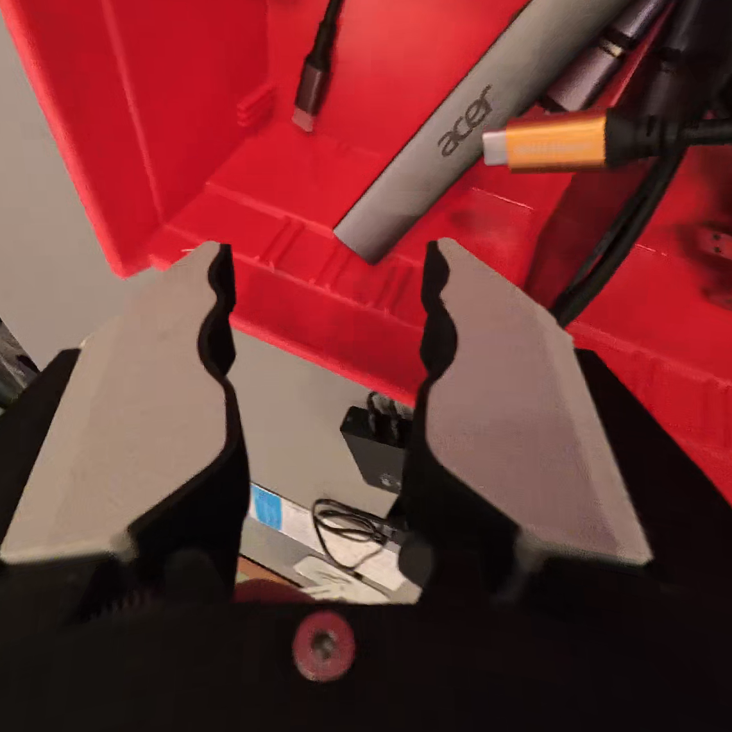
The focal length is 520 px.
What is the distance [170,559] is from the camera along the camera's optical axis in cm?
6.3

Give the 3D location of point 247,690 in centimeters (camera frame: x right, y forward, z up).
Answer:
(-1.1, 5.1, -2.8)

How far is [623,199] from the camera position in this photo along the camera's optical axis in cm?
12.4

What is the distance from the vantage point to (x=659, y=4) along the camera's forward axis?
0.132 meters

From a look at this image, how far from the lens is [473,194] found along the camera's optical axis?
0.217m

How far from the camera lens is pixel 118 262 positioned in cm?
17.8

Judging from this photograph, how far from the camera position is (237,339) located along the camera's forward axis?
43.6cm

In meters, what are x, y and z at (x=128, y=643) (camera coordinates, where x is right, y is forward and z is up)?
(-0.023, 0.052, -0.025)

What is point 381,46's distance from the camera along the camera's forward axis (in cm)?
17.8

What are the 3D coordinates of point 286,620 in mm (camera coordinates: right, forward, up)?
(-8, 55, -24)

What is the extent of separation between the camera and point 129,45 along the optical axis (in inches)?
5.24

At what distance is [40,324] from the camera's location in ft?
2.006
